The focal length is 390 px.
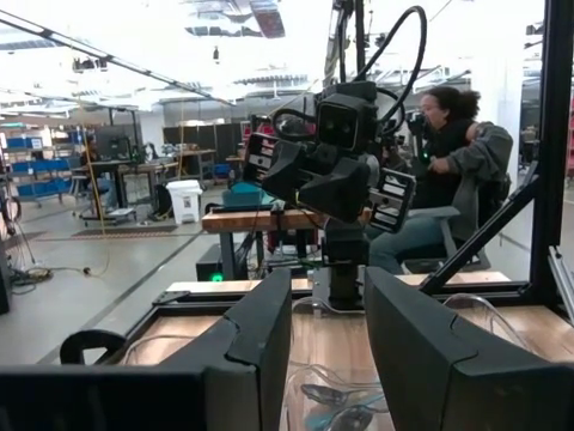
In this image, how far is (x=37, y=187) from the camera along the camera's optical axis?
18.176 ft

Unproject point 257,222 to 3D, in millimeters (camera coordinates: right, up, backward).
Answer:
(-136, -31, -1830)

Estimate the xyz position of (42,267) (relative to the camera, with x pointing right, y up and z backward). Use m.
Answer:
(-2.508, -0.535, -3.997)

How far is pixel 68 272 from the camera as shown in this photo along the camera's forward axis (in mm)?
3964

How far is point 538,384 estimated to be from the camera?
0.135 feet

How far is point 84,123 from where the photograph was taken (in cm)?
545.0

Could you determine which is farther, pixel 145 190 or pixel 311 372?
pixel 145 190

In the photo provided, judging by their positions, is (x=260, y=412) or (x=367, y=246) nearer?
(x=260, y=412)

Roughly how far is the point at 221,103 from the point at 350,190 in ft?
18.54

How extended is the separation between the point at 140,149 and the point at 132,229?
117.3 centimetres

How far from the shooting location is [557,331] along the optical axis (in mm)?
612

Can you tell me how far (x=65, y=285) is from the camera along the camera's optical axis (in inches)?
140.83

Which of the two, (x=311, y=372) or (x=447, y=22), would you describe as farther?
(x=447, y=22)

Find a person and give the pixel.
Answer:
(450,168)

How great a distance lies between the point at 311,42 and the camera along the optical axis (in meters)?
5.29

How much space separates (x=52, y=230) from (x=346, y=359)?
579.5 cm

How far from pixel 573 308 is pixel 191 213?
5098 mm

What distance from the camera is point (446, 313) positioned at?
0.07 meters
